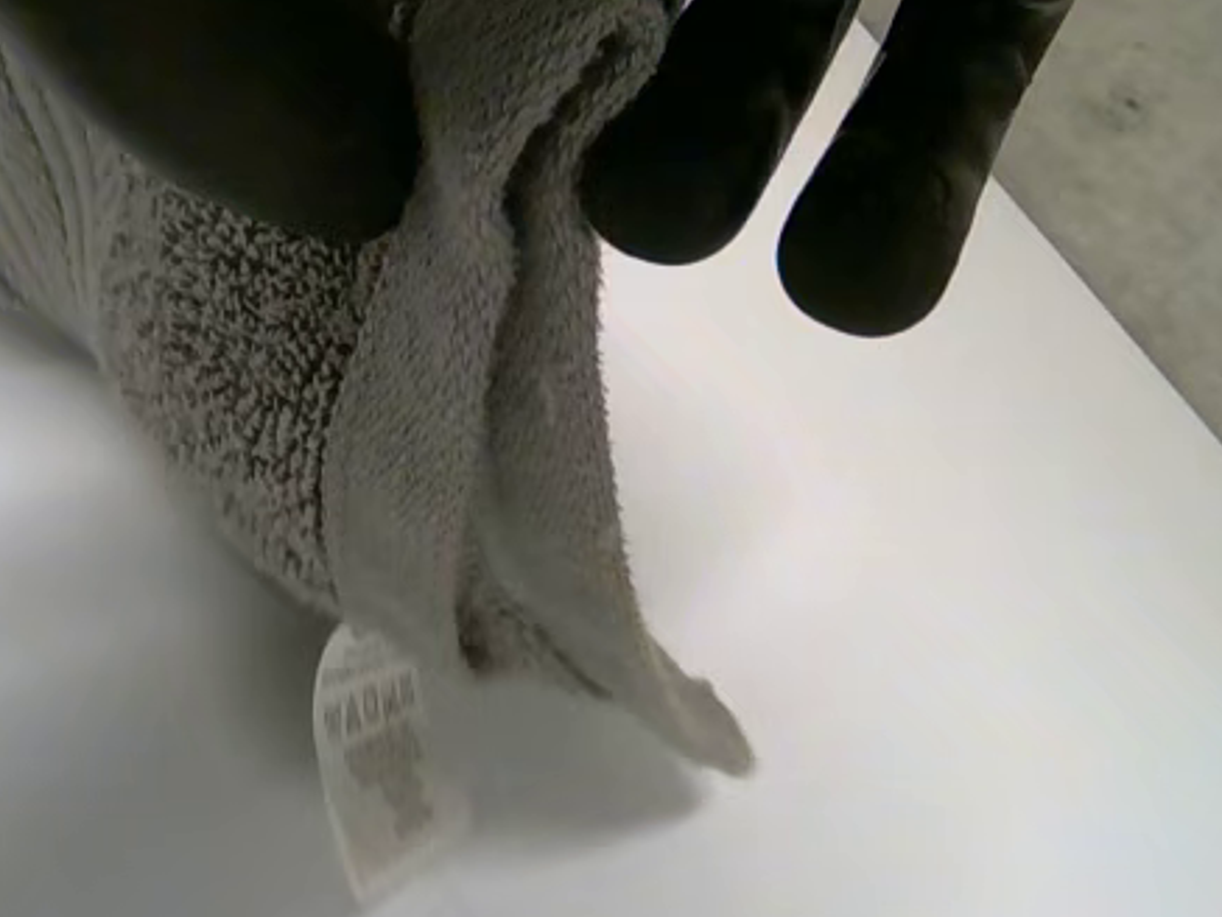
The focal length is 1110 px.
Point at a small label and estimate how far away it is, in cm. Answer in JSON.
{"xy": [378, 761], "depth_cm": 20.1}
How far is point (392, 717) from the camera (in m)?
0.207
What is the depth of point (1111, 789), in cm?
32.1
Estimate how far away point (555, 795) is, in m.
0.219
